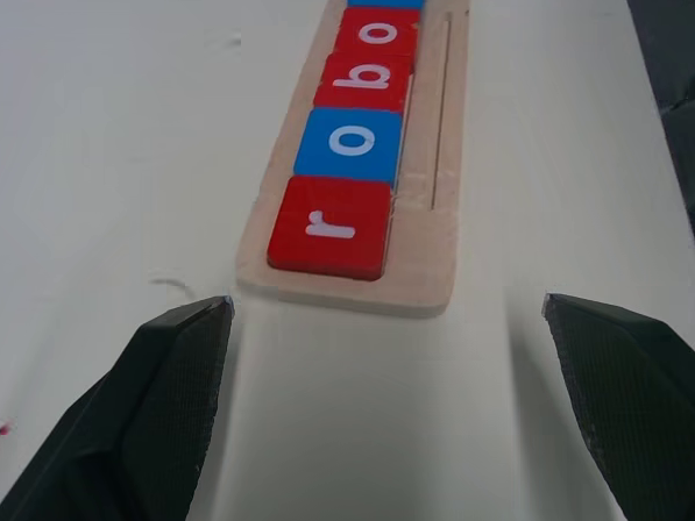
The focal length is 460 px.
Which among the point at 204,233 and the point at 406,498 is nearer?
the point at 406,498

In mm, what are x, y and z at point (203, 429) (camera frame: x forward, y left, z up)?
(85, 27, -32)

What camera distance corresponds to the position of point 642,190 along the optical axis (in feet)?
0.48

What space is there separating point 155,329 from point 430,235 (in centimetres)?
7.9

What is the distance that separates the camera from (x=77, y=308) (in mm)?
130

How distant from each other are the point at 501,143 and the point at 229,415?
0.12m

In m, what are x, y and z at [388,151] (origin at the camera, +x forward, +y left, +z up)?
(0.143, -0.013, 0.034)

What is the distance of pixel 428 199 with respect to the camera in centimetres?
13.8

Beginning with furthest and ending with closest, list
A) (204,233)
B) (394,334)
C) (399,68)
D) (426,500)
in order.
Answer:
(399,68) > (204,233) > (394,334) > (426,500)

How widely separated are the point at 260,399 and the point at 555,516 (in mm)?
72

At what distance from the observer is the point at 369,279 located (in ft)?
0.40

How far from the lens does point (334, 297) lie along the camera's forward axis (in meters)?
0.12

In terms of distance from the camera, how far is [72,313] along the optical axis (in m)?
0.13

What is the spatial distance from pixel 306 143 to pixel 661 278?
112mm

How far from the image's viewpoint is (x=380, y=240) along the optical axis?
12.5cm

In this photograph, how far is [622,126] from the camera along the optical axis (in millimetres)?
160

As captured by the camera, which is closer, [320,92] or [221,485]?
[221,485]

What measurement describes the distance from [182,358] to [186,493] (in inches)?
0.89

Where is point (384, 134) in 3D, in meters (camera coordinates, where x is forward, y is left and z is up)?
(0.148, -0.012, 0.040)

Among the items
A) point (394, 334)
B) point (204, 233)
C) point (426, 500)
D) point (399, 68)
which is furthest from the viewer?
point (399, 68)

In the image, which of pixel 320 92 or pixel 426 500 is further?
pixel 320 92

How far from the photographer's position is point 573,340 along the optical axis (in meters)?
0.09
